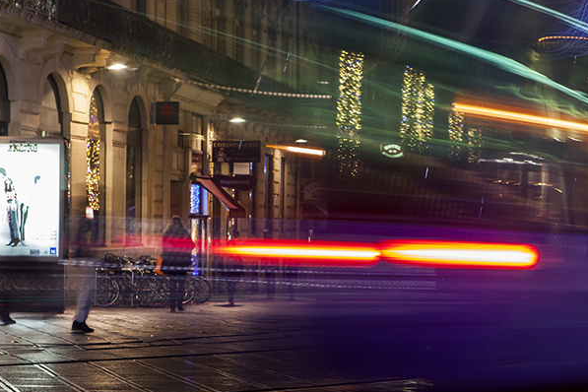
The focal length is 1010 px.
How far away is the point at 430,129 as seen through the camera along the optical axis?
282 inches

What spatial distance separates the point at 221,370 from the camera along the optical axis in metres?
9.26

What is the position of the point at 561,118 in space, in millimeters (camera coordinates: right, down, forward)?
(2000, -578, 7478)

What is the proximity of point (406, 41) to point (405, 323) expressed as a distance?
82.9 inches

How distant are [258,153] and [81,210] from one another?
6.51 meters

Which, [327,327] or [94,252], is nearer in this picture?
[327,327]

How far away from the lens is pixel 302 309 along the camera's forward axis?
9.09 meters

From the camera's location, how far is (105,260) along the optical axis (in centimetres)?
1868

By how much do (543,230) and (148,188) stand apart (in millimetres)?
19999

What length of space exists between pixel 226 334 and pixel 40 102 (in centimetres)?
1031

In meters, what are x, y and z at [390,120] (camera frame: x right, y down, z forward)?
(0.69, -0.54, 7.22)

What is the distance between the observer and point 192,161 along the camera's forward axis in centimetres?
2424

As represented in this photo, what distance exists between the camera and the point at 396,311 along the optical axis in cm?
756

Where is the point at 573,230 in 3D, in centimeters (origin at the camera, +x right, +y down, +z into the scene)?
(208, 26, 742)

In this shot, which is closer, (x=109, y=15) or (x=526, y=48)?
(x=526, y=48)

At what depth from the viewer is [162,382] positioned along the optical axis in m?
8.51

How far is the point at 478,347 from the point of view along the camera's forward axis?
758 centimetres

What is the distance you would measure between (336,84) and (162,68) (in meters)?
18.6

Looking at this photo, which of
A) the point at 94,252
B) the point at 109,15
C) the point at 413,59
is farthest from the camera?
the point at 109,15

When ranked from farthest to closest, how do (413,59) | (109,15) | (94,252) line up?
(109,15) → (94,252) → (413,59)

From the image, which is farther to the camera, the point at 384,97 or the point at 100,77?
the point at 100,77

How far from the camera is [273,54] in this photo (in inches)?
343

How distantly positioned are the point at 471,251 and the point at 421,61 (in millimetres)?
1399
